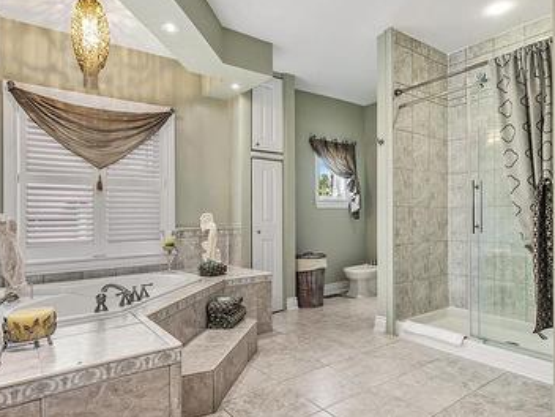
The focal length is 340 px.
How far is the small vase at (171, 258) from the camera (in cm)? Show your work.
Edges: (169, 243), (173, 268)
True span ≈ 26.6 cm
Span in the image = sqrt((173 - 169)^2 + (268 - 243)^2) = 25 px
Distance = focal length * true span / span in the image = 340 * 26.6 / 25 = 361.8 cm
